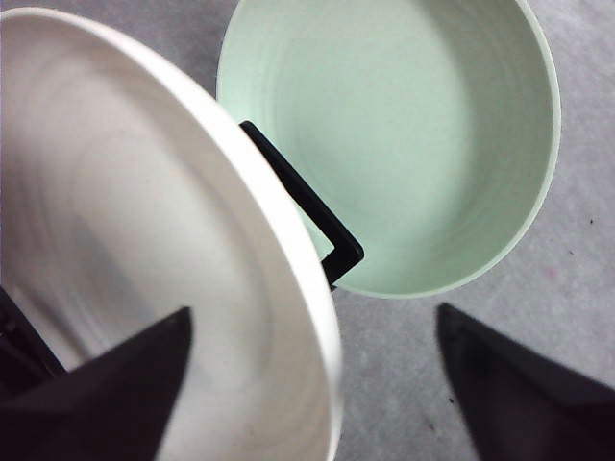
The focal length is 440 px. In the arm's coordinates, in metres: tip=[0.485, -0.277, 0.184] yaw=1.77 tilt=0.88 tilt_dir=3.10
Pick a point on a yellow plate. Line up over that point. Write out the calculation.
Yellow plate: at (193, 289)
Where the gripper would land: (314, 319)
Offset right in the image: about -0.036 m
Offset up in the image: about 0.018 m
Image right, in the arm's axes = (cos(yaw), sin(yaw)) = (cos(1.77), sin(1.77)) = (-0.198, 0.980)
Image up, in the arm's axes = (-sin(yaw), cos(yaw)) = (-0.980, -0.198)
Move = offset right * image right + offset up * image up = -0.036 * (-0.198, 0.980) + 0.018 * (-0.980, -0.198) = (-0.011, -0.039) m
Target = tip + move = (0.485, -0.277) + (-0.011, -0.039) = (0.474, -0.316) m
Distance to move = sqrt((-0.011)^2 + (-0.039)^2) = 0.041 m
Lined up already (within 0.02 m)? 0.041 >= 0.02, so no
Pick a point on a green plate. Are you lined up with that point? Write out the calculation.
Green plate: at (404, 134)
Where the gripper would land: (314, 319)
Offset right in the image: about 0.065 m
Offset up in the image: about 0.123 m
Image right, in the arm's axes = (cos(yaw), sin(yaw)) = (cos(1.77), sin(1.77)) = (-0.198, 0.980)
Image up, in the arm's axes = (-sin(yaw), cos(yaw)) = (-0.980, -0.198)
Move = offset right * image right + offset up * image up = 0.065 * (-0.198, 0.980) + 0.123 * (-0.980, -0.198) = (-0.133, 0.039) m
Target = tip + move = (0.485, -0.277) + (-0.133, 0.039) = (0.352, -0.238) m
Distance to move = sqrt((-0.133)^2 + 0.039^2) = 0.139 m
Lined up (within 0.02 m)? 0.139 >= 0.02, so no
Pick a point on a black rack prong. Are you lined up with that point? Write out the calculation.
Black rack prong: at (307, 206)
Where the gripper would land: (314, 319)
Offset right in the image: about 0.021 m
Offset up in the image: about 0.094 m
Image right, in the arm's axes = (cos(yaw), sin(yaw)) = (cos(1.77), sin(1.77)) = (-0.198, 0.980)
Image up, in the arm's axes = (-sin(yaw), cos(yaw)) = (-0.980, -0.198)
Move = offset right * image right + offset up * image up = 0.021 * (-0.198, 0.980) + 0.094 * (-0.980, -0.198) = (-0.096, 0.002) m
Target = tip + move = (0.485, -0.277) + (-0.096, 0.002) = (0.389, -0.275) m
Distance to move = sqrt((-0.096)^2 + 0.002^2) = 0.096 m
Lined up (within 0.02 m)? 0.096 >= 0.02, so no
